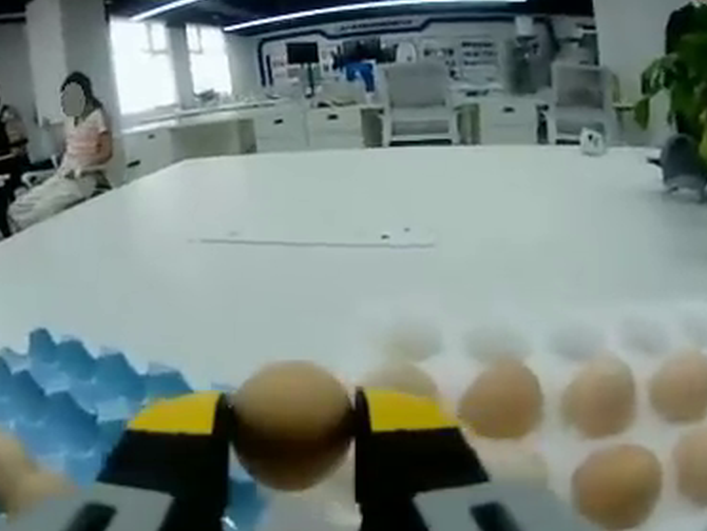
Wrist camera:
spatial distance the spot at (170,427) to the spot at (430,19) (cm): 653
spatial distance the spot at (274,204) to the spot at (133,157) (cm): 315
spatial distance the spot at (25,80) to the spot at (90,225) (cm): 486
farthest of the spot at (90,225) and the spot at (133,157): spot at (133,157)
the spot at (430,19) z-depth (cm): 526
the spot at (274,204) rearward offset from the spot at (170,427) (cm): 54
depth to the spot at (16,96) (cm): 316
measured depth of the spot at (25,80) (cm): 323
